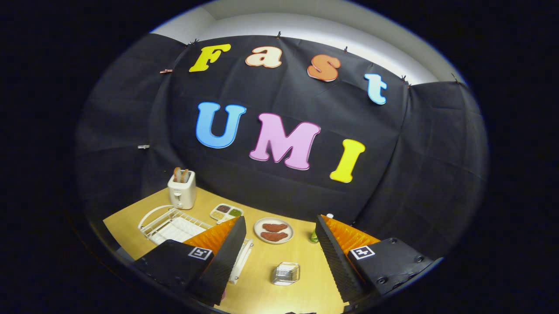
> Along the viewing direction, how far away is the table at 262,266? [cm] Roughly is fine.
39
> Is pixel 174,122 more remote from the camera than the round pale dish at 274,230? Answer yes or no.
Yes.
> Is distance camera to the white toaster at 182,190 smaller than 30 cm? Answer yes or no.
No.
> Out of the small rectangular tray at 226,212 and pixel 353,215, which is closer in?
small rectangular tray at 226,212
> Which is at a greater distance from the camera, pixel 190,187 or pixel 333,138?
pixel 333,138
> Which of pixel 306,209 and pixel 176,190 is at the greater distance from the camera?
pixel 306,209
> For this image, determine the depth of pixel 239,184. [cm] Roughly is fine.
83
